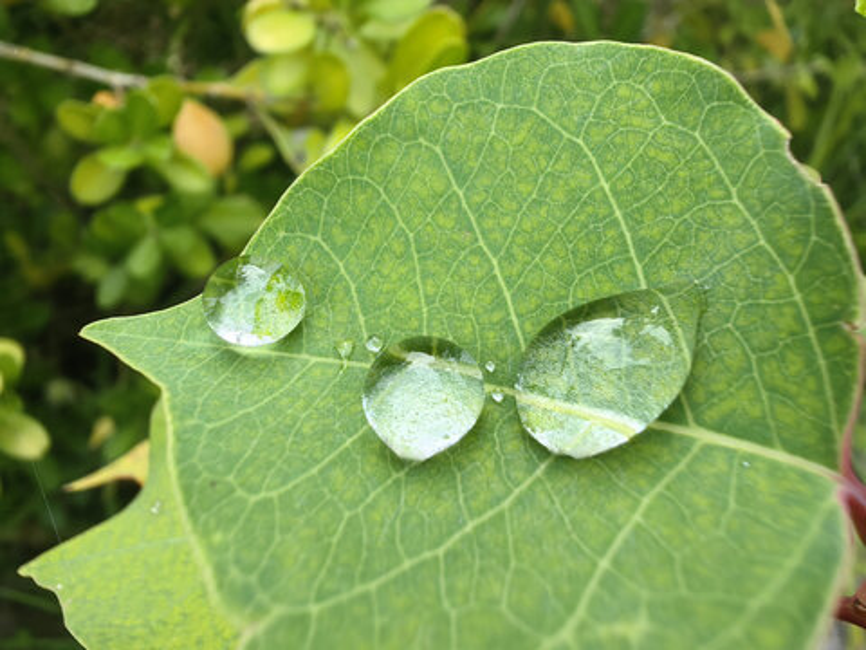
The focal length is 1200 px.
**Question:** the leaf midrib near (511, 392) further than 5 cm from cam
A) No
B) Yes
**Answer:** B)

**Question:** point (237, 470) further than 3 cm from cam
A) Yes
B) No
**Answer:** A)

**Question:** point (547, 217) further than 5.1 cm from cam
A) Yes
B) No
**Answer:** A)

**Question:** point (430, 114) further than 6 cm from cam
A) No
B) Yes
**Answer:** B)

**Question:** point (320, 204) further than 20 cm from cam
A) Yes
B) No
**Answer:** B)

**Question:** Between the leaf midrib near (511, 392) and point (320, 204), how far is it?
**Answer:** 1.8 cm

